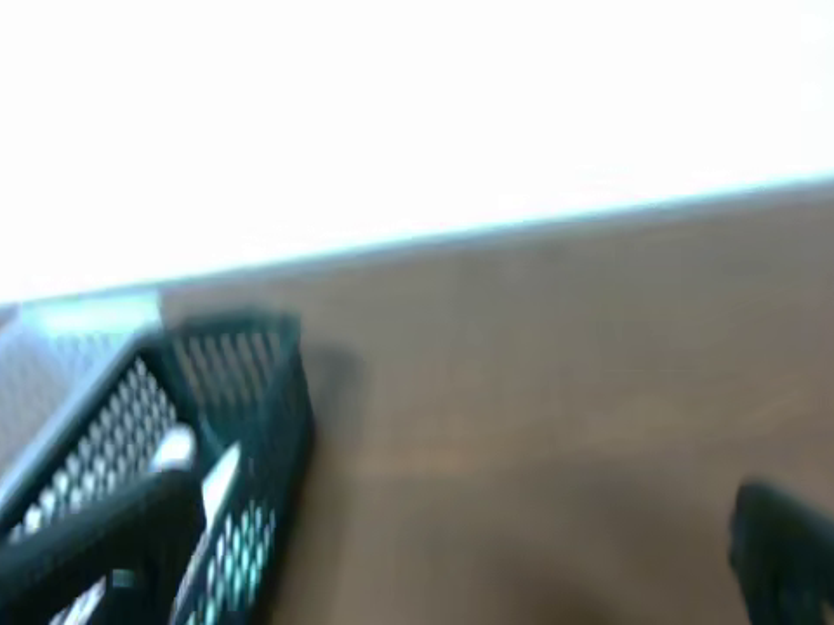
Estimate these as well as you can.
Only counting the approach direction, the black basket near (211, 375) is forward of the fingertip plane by 29.2 cm.
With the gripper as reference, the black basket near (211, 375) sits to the left.
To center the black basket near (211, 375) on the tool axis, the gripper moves 19.1 cm left and 15.0 cm down.
